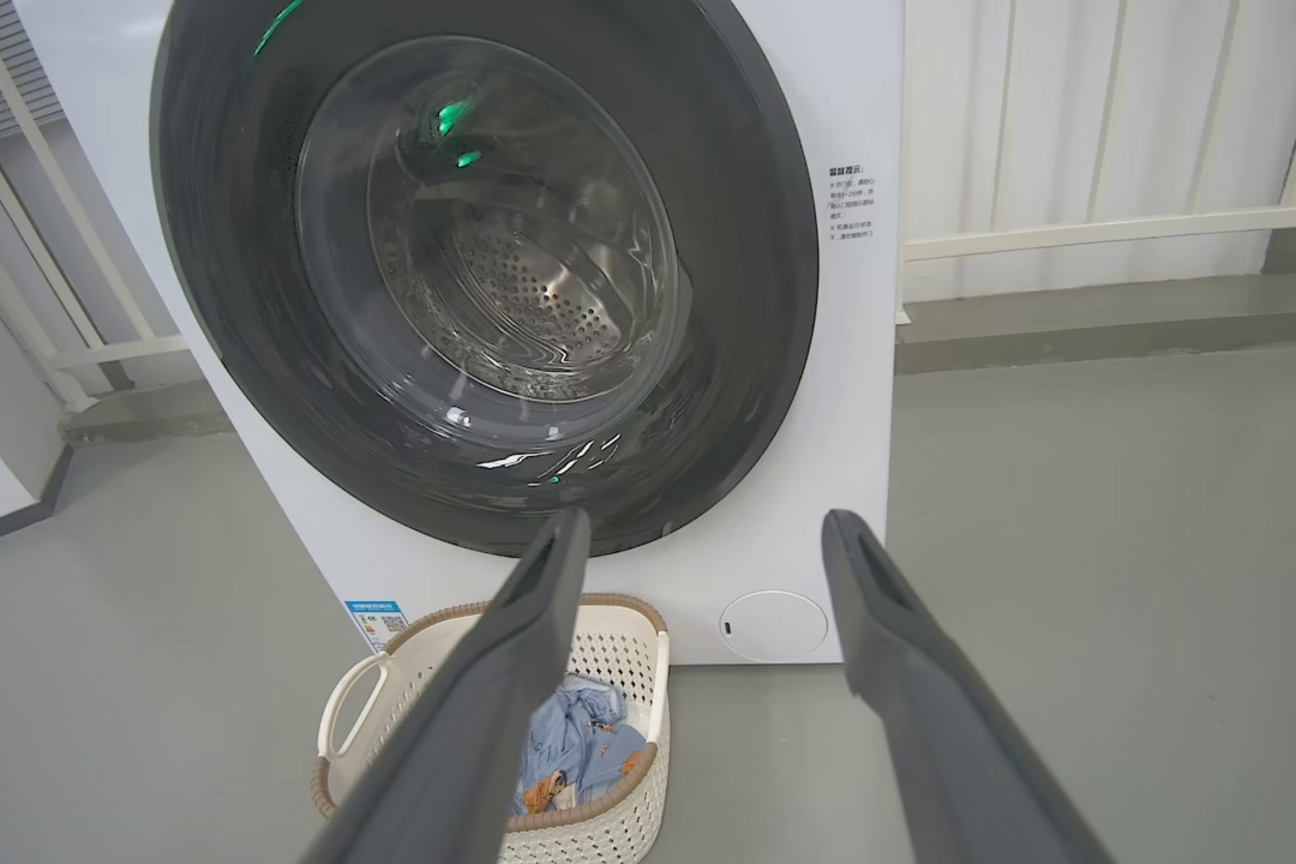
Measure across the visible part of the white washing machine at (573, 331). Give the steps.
True span ~ 56.8 cm
Edges: (181, 331), (892, 331)
Apparent span = 892 - 181 = 711 px
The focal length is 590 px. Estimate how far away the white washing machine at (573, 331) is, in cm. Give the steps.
Distance from the camera = focal length * true span / apparent span = 590 * 56.8 / 711 = 47.1 cm
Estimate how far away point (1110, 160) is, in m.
1.062
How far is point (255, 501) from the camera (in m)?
1.112
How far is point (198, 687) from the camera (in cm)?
71.9
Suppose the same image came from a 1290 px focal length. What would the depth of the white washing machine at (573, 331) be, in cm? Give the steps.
Distance from the camera = focal length * true span / apparent span = 1290 * 56.8 / 711 = 103.1 cm
